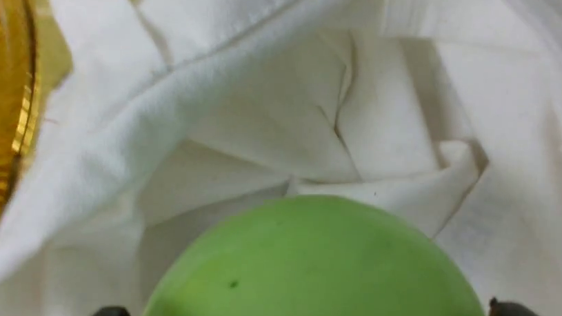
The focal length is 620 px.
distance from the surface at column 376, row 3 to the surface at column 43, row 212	4.6 inches
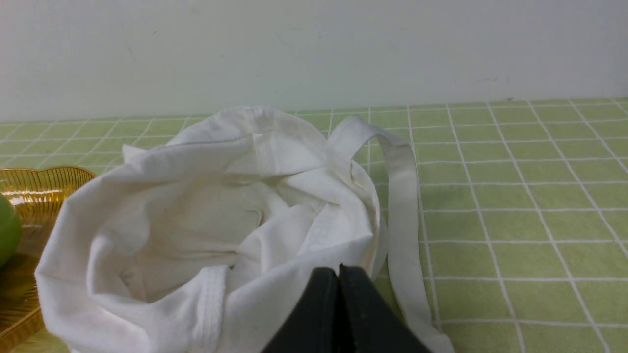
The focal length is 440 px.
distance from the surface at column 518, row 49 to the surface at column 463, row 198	9.5 inches
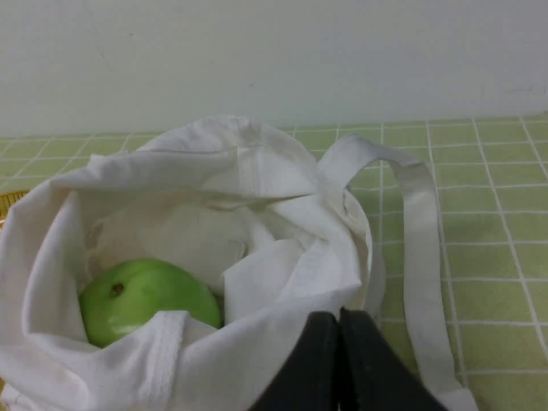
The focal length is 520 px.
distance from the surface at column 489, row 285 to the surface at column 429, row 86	11.2 inches
